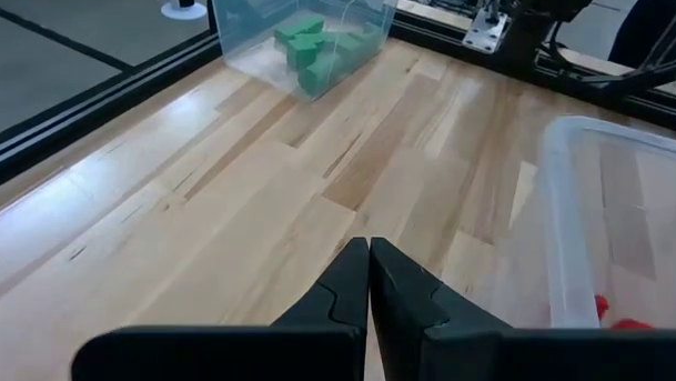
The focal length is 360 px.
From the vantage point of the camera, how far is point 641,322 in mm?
287

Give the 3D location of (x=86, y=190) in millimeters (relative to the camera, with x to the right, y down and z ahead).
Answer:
(-220, 0, 311)

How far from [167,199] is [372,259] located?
0.910ft

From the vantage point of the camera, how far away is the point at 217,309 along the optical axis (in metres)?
0.255

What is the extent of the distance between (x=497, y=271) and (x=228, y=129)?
11.86 inches

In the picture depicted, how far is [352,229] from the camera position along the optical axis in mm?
318

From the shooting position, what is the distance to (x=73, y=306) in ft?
0.801

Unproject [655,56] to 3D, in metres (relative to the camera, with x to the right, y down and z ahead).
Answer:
(1.202, -0.508, 1.353)

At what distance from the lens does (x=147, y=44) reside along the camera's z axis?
213.9cm

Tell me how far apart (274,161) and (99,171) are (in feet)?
0.525

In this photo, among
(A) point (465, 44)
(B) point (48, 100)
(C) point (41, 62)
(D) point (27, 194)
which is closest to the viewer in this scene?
(D) point (27, 194)

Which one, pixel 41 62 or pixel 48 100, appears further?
pixel 41 62

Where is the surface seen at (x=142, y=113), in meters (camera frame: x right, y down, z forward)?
(-0.212, -0.083, 0.389)

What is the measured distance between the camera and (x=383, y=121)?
0.434m

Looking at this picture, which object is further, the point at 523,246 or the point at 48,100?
the point at 48,100

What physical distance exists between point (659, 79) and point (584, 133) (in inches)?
15.21

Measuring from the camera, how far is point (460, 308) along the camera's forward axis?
6.4cm

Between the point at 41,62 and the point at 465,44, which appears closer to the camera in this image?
the point at 465,44

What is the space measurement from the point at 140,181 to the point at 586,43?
10.755ft

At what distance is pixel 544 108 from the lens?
504 millimetres

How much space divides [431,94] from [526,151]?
0.469 ft

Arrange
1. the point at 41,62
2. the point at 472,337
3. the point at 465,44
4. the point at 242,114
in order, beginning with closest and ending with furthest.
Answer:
the point at 472,337 < the point at 242,114 < the point at 465,44 < the point at 41,62

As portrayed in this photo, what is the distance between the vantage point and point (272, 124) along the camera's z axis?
0.403 meters
